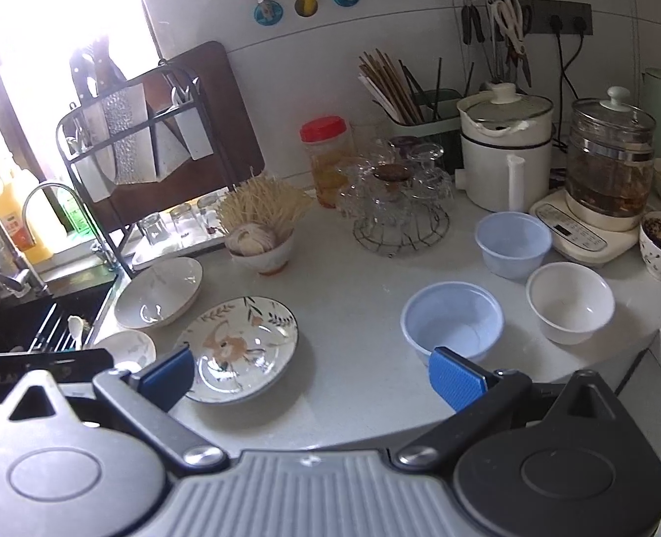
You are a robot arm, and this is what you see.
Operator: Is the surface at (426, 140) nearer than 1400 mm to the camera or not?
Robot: Yes.
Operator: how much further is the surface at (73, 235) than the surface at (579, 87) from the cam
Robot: 186 mm.
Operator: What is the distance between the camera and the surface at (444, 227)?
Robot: 604 mm.
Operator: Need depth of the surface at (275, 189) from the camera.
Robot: 613 mm.
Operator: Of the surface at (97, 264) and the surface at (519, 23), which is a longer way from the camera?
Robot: The surface at (97, 264).
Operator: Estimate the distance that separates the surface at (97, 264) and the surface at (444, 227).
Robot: 823 mm.
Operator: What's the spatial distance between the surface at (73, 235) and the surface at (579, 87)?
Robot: 1479 mm.
